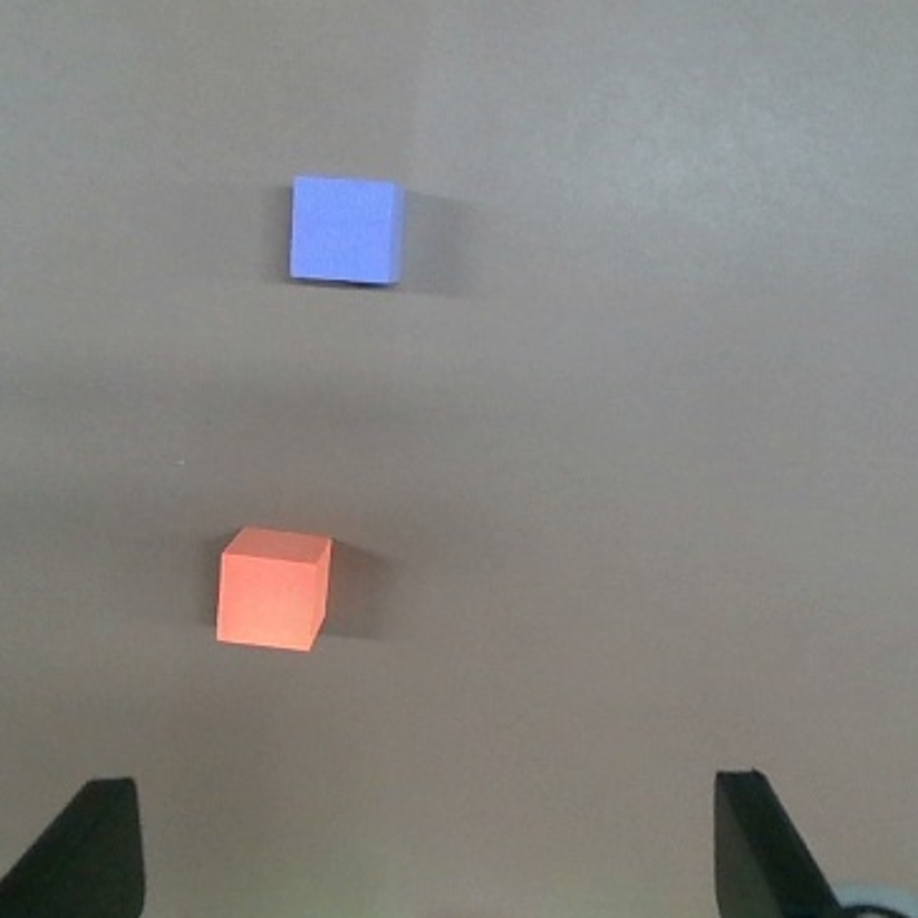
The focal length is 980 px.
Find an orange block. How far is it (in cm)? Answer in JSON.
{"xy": [271, 571], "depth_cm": 62.9}
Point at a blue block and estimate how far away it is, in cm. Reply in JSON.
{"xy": [344, 218], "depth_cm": 58.2}
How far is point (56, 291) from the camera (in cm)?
65.3
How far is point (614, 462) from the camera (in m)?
0.666
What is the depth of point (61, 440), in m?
0.674
